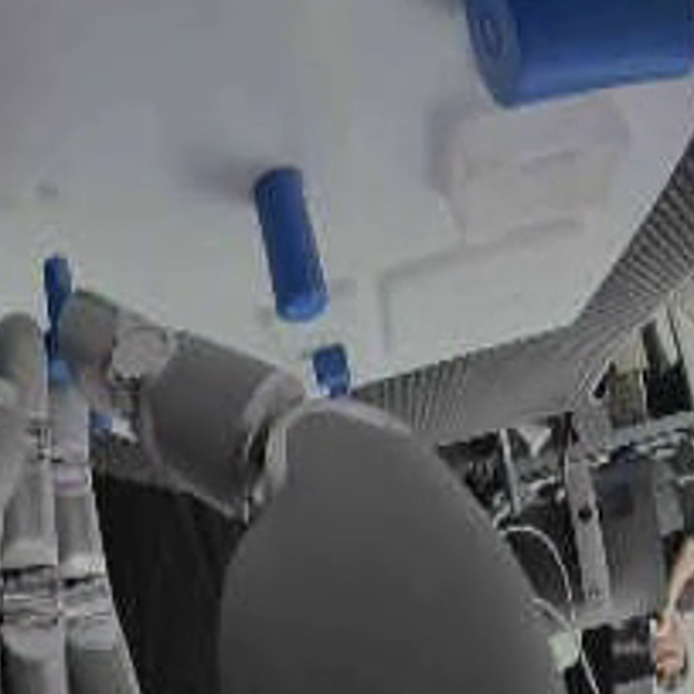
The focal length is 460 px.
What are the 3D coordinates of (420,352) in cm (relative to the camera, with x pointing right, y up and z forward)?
(5.7, -0.2, 36.6)

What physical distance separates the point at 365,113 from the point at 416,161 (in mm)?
35

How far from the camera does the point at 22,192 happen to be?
11.9 centimetres

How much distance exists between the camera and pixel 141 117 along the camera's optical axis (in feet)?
0.397

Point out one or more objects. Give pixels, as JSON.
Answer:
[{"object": "small blue pin", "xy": [56, 294]}]

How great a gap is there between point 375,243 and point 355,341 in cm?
9.9

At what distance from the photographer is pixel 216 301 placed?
22.3 centimetres

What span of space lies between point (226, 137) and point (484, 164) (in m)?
0.108

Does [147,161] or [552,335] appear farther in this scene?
[552,335]

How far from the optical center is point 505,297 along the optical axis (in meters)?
0.306

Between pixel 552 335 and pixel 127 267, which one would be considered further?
pixel 552 335

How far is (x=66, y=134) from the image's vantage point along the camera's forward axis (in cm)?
11.2

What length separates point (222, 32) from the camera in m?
0.111

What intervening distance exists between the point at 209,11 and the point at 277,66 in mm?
26

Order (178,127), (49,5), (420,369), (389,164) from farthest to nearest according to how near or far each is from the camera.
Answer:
(420,369) → (389,164) → (178,127) → (49,5)

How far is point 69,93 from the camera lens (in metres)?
0.102

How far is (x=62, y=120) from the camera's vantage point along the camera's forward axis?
108 millimetres

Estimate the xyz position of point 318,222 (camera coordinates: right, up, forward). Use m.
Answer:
(-0.010, 0.042, 0.196)
